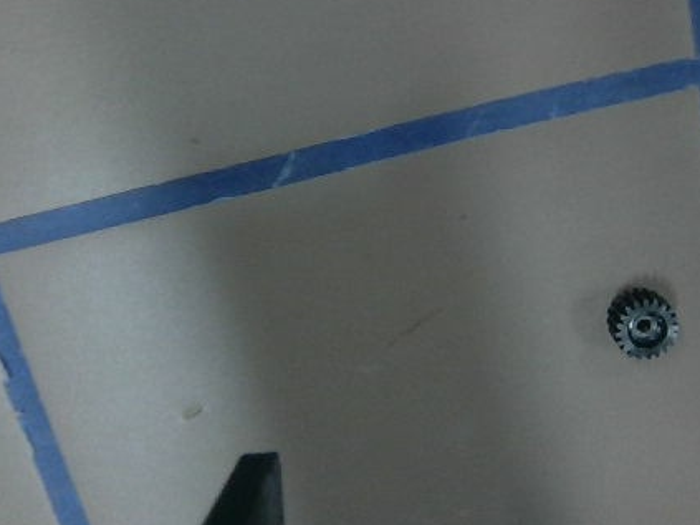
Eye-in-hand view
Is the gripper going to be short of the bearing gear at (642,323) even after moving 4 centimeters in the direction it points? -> Yes.
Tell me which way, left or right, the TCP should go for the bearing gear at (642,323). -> Right.
